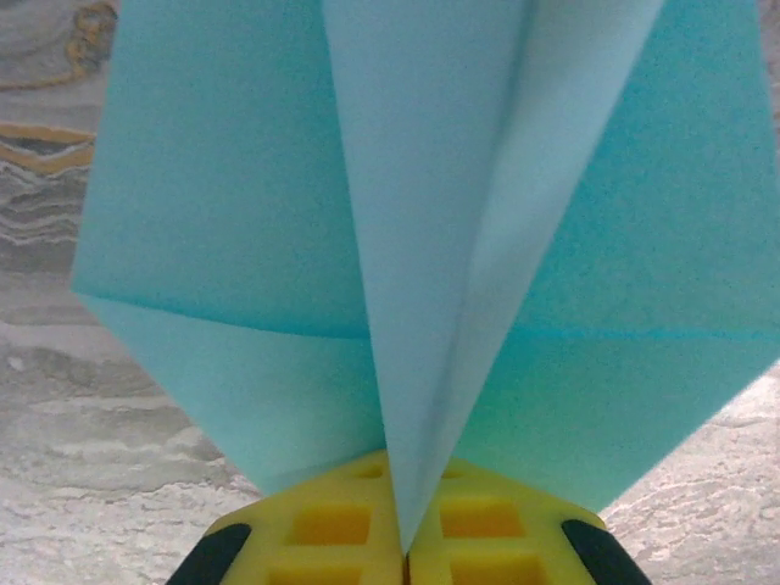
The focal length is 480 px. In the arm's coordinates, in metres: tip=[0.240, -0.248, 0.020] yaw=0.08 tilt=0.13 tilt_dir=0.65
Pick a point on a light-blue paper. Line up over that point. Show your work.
Light-blue paper: pixel (305, 219)
Where the gripper would land: (399, 449)
Gap right in the image ≈ -0.014 m
Gap up in the image ≈ 0.052 m
Image right, in the arm's axes = (cos(yaw), sin(yaw)) = (cos(0.08), sin(0.08)) = (0.997, 0.080)
Image up, in the arm's axes = (-sin(yaw), cos(yaw)) = (-0.080, 0.997)
Move = gap right × image right + gap up × image up = -0.014 × (0.997, 0.080) + 0.052 × (-0.080, 0.997) = (-0.018, 0.051) m
Goal = tip + move = (0.240, -0.248) + (-0.018, 0.051) = (0.222, -0.197) m
Length of the move = √((-0.018)² + 0.051²) = 0.054 m
Lined up already (within 0.02 m)? 0.054 ≥ 0.02, so no
